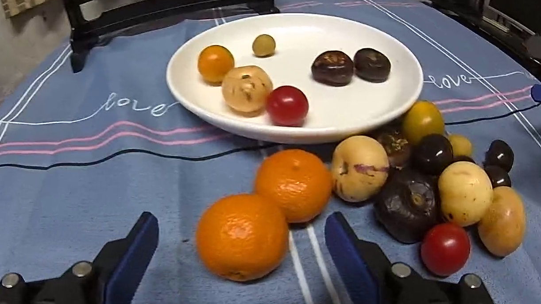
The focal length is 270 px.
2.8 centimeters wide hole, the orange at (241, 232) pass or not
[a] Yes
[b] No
b

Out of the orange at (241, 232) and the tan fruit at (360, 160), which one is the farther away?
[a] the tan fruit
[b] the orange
a

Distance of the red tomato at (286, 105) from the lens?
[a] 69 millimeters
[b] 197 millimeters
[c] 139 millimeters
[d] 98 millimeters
b

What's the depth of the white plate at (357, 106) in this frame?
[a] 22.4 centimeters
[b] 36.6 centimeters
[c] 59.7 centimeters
a

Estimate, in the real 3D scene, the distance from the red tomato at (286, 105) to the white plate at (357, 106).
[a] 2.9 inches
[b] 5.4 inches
a

